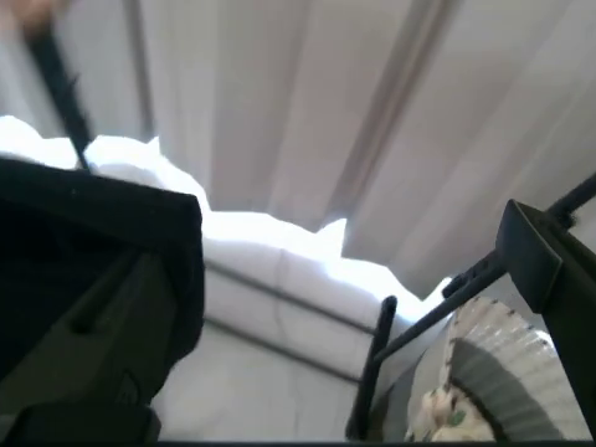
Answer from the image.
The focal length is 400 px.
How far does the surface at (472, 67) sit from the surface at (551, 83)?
~5.7 in

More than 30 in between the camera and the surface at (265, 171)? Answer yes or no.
yes

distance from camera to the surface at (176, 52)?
Its depth is about 36.5 in.

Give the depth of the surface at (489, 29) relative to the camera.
Depth: 25.9 in.

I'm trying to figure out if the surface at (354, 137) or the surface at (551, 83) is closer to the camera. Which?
It looks like the surface at (551, 83) is nearer.

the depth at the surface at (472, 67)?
28.1 in from the camera.

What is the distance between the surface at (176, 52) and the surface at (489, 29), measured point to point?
Looks like 26.0 in.

